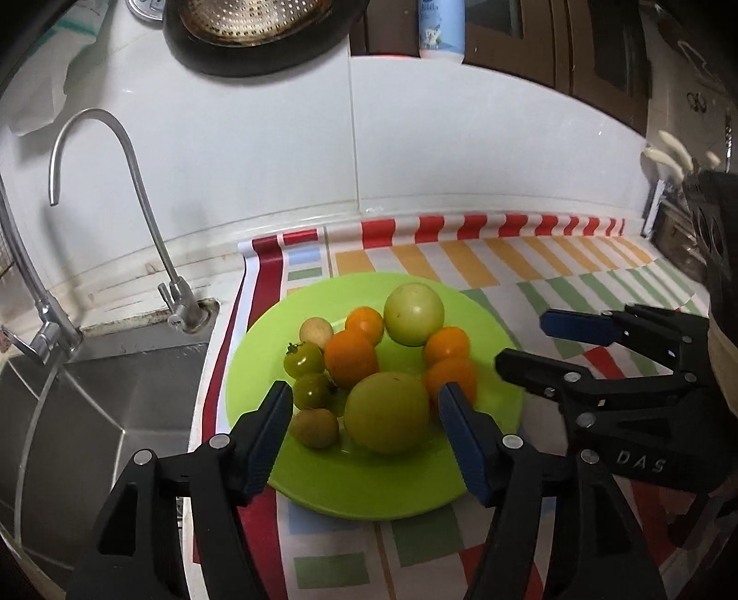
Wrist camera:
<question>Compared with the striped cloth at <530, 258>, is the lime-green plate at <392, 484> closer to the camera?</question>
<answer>Yes.</answer>
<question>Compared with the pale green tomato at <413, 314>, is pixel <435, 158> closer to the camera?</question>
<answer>No.</answer>
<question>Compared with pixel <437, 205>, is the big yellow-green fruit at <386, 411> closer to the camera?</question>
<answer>Yes.</answer>
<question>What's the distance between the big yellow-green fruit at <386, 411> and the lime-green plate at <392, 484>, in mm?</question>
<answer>47 mm.</answer>
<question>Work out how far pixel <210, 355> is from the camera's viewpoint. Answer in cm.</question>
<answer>23.8 cm.</answer>
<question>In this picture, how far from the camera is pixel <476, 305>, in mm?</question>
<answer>241 mm.</answer>
